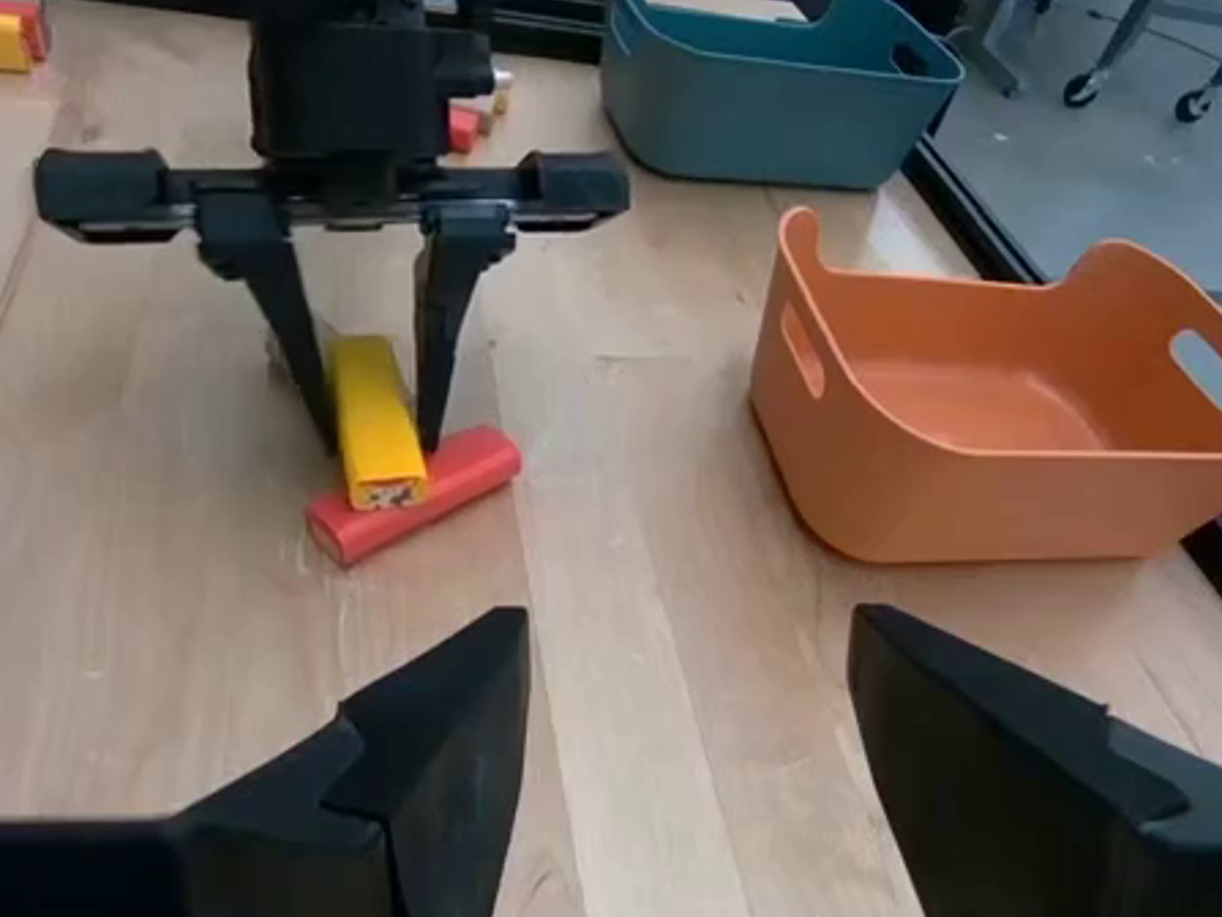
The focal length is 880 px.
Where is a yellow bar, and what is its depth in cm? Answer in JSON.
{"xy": [377, 432], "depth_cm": 29.7}
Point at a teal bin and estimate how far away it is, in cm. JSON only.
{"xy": [748, 99], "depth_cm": 47.8}
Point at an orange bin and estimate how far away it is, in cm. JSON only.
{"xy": [996, 429], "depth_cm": 41.5}
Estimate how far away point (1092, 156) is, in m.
2.98
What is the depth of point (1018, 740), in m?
0.07
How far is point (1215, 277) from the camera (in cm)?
255.8
